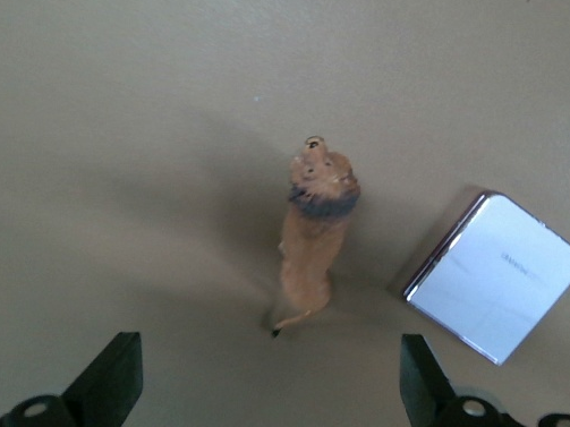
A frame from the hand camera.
The gripper should point straight at the lion. How far must it move in each in-plane direction?

Go 1.8 cm right and 2.2 cm up.

Which direction, left or right, aligns the end effector with the phone?

Right.

How far to go forward till I'm level with the lion?

7.5 cm in the pointing direction.

how far is the phone in front of gripper along the direction its pointing

11.6 cm from the fingertips.

